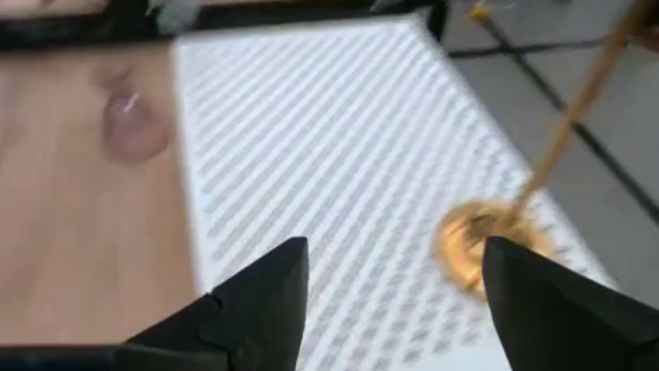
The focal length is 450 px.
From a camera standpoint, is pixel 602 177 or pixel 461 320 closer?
pixel 461 320

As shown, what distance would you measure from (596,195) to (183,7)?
1.564 meters

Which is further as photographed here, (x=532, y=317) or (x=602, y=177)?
(x=602, y=177)

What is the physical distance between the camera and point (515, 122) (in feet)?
6.023

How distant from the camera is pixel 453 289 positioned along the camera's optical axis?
0.783 feet

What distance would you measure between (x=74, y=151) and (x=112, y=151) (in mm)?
37

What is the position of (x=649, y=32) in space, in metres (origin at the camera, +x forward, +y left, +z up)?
(2.303, -1.716, 0.819)

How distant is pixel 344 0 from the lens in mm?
681

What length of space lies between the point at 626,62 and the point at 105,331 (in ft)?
8.496

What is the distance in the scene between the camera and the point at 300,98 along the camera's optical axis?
0.335m

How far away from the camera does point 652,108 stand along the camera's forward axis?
1.955 metres

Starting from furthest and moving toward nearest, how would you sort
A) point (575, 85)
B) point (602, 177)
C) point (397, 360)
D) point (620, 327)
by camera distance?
point (575, 85) → point (602, 177) → point (397, 360) → point (620, 327)

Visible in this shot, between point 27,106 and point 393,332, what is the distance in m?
0.498

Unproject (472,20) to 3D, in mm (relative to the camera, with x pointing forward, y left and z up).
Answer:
(2367, -770, 888)

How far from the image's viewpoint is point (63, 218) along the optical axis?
16.56 inches

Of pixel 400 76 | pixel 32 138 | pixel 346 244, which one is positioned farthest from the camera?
pixel 32 138

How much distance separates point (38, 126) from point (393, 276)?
1.462 feet

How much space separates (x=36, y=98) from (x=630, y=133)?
81.67 inches

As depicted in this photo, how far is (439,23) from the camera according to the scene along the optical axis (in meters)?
0.692

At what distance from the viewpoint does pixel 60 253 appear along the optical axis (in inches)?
15.63

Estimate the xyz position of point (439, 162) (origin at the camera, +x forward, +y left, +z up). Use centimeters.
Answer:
(29.9, -7.4, 1.5)

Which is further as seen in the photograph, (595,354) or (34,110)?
(34,110)

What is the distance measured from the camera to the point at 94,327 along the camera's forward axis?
0.356 meters
